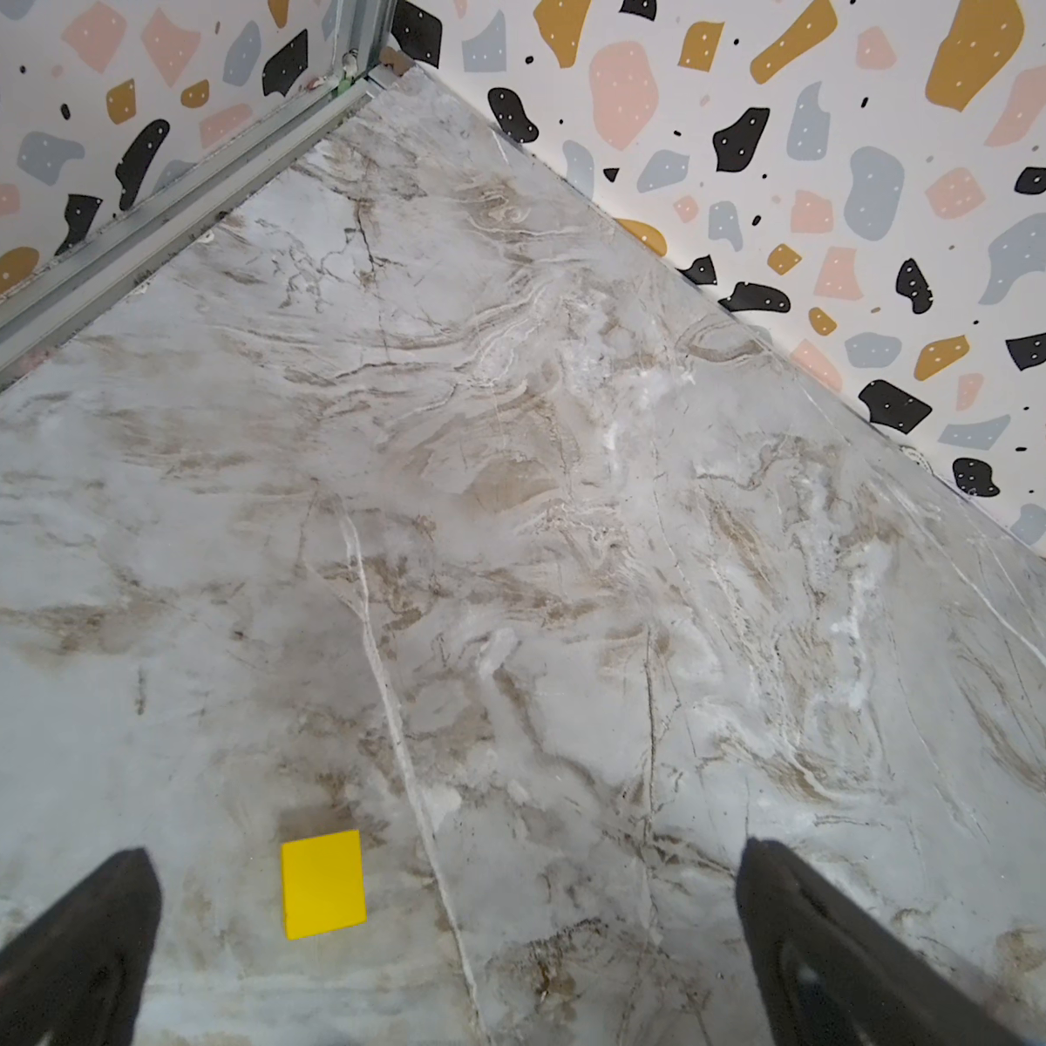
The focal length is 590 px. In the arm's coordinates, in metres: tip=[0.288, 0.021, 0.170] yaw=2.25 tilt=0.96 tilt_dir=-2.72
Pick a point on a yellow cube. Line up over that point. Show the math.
Yellow cube: at (320, 862)
Spot straight below the gripper: (308, 870)
Gap right in the image ~ 0.005 m
Gap up in the image ~ 0.003 m
Image right, in the arm's axes = (cos(yaw), sin(yaw)) = (cos(2.25), sin(2.25)) = (-0.628, 0.778)
Image up, in the arm's axes = (-sin(yaw), cos(yaw)) = (-0.778, -0.628)
Move = gap right * image right + gap up * image up = 0.005 * (-0.628, 0.778) + 0.003 * (-0.778, -0.628) = (-0.005, 0.002) m
Target = tip + move = (0.288, 0.021) + (-0.005, 0.002) = (0.283, 0.023) m
Distance to move = sqrt((-0.005)**2 + 0.002**2) = 0.005 m
Already lined up (within 0.02 m)? 0.005 < 0.02, so yes
